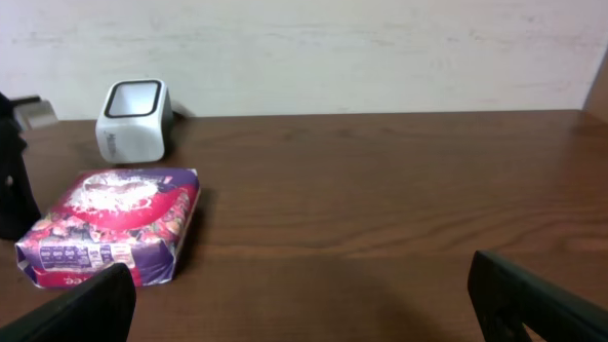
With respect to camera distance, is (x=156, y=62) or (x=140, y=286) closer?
(x=140, y=286)

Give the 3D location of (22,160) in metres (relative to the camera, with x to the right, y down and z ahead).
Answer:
(-0.244, -0.009, 0.277)

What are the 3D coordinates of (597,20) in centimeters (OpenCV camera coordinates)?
(48.0, -24.7, 55.3)

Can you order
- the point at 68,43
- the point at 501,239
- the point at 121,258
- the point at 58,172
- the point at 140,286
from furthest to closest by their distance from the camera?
the point at 68,43
the point at 58,172
the point at 501,239
the point at 140,286
the point at 121,258

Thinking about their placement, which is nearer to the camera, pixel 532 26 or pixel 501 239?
pixel 501 239

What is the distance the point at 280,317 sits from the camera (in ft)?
0.877

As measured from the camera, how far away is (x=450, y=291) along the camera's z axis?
0.949ft

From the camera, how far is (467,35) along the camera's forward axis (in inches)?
21.85

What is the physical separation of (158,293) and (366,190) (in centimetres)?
25.4

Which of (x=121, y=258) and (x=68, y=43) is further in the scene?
(x=68, y=43)

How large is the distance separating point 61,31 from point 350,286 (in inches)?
23.18

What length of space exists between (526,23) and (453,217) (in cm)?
39.8

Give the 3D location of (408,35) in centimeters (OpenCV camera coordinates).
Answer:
(17.3, -22.4, 55.0)

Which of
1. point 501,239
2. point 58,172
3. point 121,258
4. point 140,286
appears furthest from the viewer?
point 58,172

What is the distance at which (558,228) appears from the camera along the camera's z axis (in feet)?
1.172

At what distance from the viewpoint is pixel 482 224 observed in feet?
1.184

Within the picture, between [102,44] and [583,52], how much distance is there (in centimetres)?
81.7

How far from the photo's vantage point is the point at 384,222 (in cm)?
36.3

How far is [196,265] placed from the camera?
312mm

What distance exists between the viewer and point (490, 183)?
0.427 meters

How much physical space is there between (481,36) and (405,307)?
1.598 feet

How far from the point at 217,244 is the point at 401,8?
17.93 inches

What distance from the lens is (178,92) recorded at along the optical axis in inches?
22.88
